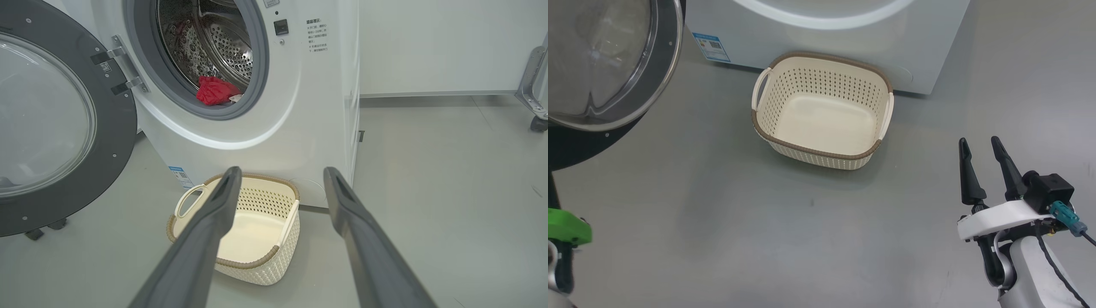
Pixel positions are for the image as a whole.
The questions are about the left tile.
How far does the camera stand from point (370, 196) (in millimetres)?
577

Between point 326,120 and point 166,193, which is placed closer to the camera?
point 326,120

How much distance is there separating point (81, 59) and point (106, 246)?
0.556 meters

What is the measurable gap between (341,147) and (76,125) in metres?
0.533

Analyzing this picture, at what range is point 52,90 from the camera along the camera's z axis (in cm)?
36.9

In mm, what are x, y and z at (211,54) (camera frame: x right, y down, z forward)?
(-196, -367, 651)

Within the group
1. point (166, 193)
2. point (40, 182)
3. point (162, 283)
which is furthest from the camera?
point (166, 193)

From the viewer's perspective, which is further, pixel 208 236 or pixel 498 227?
pixel 498 227

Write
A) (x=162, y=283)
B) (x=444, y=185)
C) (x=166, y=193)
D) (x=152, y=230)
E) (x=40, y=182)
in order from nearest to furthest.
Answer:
(x=162, y=283) → (x=40, y=182) → (x=444, y=185) → (x=152, y=230) → (x=166, y=193)

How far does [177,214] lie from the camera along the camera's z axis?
0.481 metres

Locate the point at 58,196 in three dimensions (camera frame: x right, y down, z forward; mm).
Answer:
(-433, 51, 402)

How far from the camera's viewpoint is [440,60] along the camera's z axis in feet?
2.377

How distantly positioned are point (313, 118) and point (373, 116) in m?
0.646

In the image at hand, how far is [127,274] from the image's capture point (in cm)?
55.4

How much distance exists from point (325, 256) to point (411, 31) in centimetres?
80.5

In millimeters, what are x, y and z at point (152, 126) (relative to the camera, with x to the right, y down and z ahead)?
(-336, -123, 573)

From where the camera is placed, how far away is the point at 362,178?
636 millimetres

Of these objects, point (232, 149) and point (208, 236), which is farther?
point (232, 149)

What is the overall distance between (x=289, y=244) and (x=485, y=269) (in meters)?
0.377

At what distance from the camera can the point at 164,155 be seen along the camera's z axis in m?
0.641

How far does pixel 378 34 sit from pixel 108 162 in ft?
3.074

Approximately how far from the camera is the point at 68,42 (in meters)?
0.376

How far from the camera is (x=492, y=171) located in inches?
21.33
